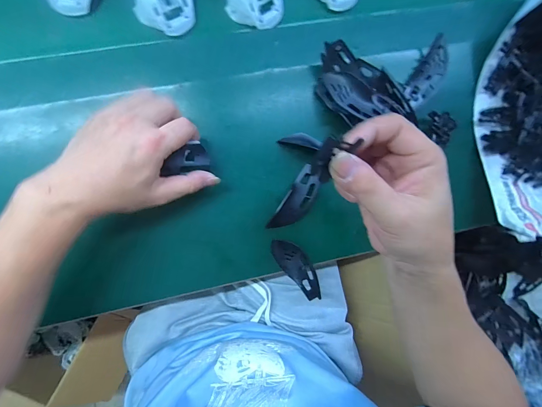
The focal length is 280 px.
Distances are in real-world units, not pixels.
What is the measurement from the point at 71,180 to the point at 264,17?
0.914ft

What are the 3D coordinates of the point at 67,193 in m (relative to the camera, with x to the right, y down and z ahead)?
(-0.168, -0.008, 0.229)

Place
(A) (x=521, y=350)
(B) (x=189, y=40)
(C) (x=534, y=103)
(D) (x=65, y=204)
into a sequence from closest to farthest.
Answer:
(D) (x=65, y=204) → (B) (x=189, y=40) → (C) (x=534, y=103) → (A) (x=521, y=350)

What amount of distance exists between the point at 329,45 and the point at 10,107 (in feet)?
1.178

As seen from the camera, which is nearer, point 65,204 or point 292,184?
point 65,204

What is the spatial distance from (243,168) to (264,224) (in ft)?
0.248

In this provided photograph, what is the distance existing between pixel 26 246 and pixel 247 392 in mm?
264

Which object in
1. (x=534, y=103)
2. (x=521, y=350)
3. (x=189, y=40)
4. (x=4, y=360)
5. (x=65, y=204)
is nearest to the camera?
(x=65, y=204)

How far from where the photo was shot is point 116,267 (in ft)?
1.105

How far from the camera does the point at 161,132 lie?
0.839ft

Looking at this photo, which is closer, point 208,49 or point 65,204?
point 65,204

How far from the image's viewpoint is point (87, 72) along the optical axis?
1.026 ft

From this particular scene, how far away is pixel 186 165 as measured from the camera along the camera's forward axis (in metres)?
0.296

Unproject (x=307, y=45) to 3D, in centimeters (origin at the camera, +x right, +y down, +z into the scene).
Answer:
(4.4, -19.3, 33.9)

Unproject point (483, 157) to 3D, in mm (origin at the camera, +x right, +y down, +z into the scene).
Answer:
(285, -62, 373)

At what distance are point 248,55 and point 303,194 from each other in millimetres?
181

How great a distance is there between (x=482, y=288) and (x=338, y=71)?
0.456 meters

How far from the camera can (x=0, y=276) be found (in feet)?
0.723

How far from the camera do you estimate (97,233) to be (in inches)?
12.62

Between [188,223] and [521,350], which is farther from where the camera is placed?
[521,350]

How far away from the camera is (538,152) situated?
0.377m

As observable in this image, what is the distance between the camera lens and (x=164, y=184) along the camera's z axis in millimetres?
275

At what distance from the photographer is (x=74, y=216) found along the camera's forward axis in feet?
0.768
